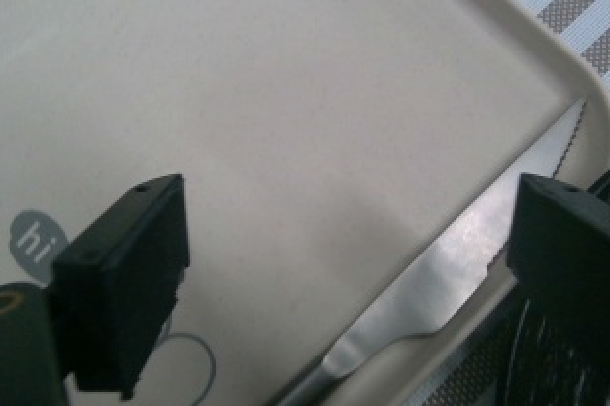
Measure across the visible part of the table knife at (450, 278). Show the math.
Real span ≈ 2.0 cm
Endpoints: (422, 251), (467, 295)
Span in pixels = √((467 - 422)² + (295 - 251)²) = 63 px
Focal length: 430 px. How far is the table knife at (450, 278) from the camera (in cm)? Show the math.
Depth = focal length × real span / span in pixels = 430 × 2.0 / 63 = 13.7 cm
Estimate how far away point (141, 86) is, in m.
0.16
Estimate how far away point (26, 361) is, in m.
0.05
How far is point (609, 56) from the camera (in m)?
0.16
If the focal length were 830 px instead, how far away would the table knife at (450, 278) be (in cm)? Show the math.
Depth = focal length × real span / span in pixels = 830 × 2.0 / 63 = 26.3 cm
